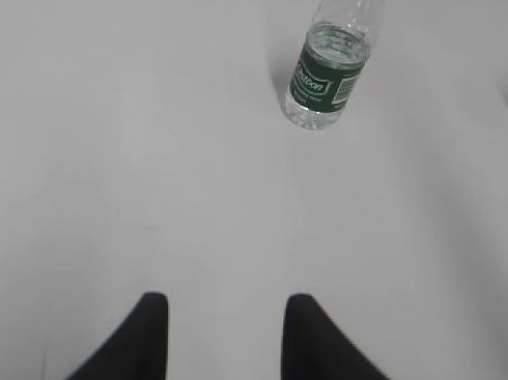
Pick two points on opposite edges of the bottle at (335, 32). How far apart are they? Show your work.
True span: about 5.4 cm
Edges: (312, 22), (370, 49)
Span in pixels = sqrt((370 - 312)^2 + (49 - 22)^2) = 64 px
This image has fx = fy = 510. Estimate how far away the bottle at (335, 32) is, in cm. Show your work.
Distance = focal length * true span / span in pixels = 510 * 5.4 / 64 = 43.0 cm
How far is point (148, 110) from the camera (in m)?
0.48
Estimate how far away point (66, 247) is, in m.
0.38
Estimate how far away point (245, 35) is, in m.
0.58
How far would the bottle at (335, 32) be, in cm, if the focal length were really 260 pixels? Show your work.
Distance = focal length * true span / span in pixels = 260 * 5.4 / 64 = 21.9 cm
